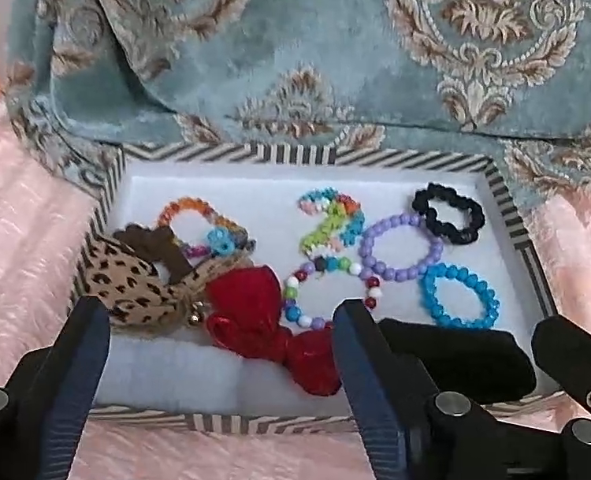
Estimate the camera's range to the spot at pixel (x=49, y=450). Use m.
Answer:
0.070 meters
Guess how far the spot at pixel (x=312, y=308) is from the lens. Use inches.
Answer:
13.2 inches
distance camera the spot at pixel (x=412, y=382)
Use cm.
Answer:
9.2 centimeters
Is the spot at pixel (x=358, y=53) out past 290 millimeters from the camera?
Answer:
yes
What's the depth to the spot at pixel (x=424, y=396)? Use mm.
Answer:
88 millimeters
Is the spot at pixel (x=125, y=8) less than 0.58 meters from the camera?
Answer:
yes
